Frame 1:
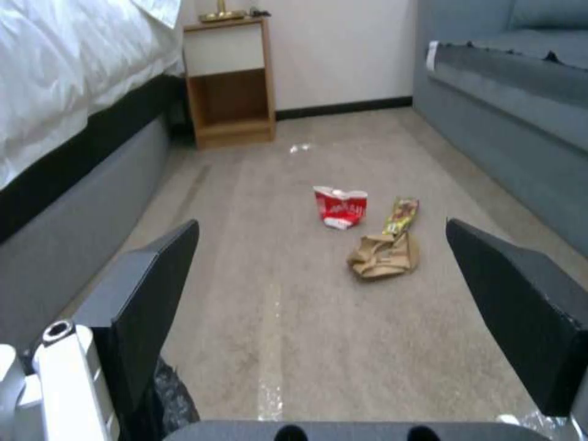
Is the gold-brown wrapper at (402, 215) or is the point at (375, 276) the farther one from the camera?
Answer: Between the gold-brown wrapper at (402, 215) and the point at (375, 276), the object deeper in the scene is the gold-brown wrapper at (402, 215).
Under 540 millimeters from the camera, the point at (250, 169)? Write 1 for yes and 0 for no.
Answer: 0
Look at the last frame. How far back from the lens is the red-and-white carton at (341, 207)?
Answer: The red-and-white carton at (341, 207) appears at a camera distance of 887 millimeters.
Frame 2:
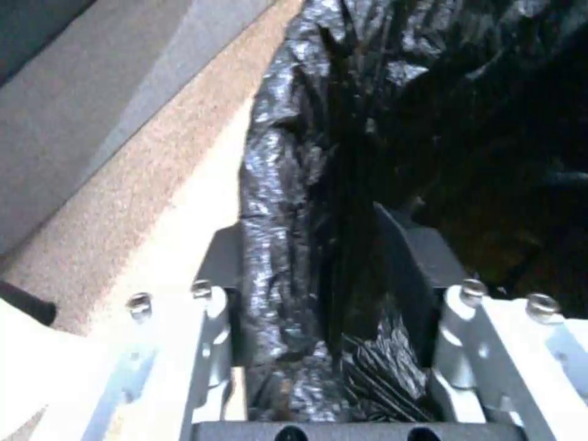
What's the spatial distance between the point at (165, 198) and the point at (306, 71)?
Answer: Taking depth into account, the point at (165, 198) and the point at (306, 71) are 446 millimeters apart.
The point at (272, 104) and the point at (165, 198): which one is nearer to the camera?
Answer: Checking the point at (272, 104) against the point at (165, 198), the one with less depth is the point at (272, 104).
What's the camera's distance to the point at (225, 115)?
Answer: The estimated depth of the point at (225, 115) from the camera is 577 millimeters.
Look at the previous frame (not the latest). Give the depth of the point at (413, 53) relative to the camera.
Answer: Along the camera's viewing axis, the point at (413, 53) is 1711 millimeters out.
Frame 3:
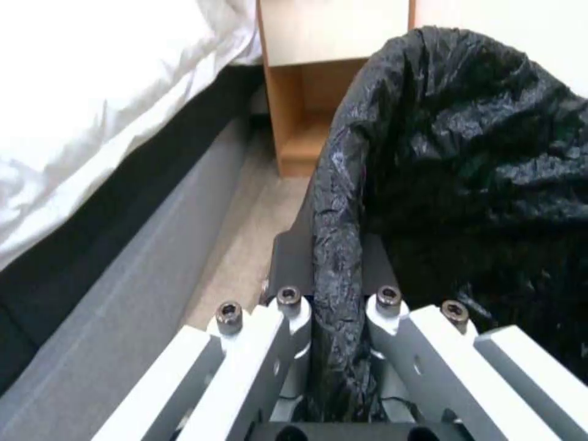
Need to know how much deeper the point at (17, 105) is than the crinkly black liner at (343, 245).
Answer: The extra depth of the point at (17, 105) over the crinkly black liner at (343, 245) is 220 millimeters.
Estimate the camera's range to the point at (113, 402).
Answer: The point at (113, 402) is at a depth of 488 millimeters.
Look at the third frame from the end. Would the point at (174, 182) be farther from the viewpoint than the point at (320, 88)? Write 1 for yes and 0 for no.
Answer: 0
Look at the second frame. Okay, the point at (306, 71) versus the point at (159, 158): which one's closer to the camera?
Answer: In the depth comparison of the point at (306, 71) and the point at (159, 158), the closer one is the point at (306, 71).
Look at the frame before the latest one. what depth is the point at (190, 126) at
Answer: The point at (190, 126) has a depth from the camera of 570 millimeters.
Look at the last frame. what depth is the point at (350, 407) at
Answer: From where the picture was taken, the point at (350, 407) is about 87 millimeters away.
